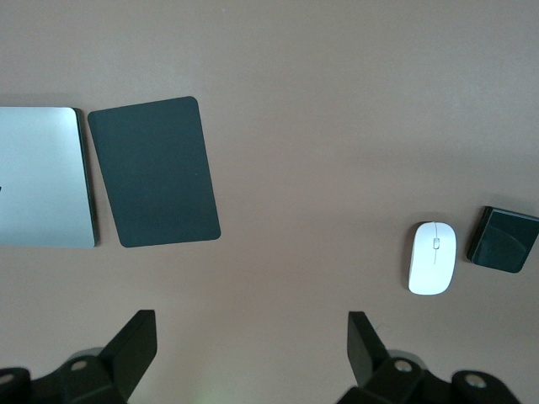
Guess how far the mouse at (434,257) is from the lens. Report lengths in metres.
0.449 metres
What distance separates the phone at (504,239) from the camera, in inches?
17.7 inches
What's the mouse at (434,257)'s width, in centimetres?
6.0 centimetres
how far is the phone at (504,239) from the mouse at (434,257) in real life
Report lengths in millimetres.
101 millimetres
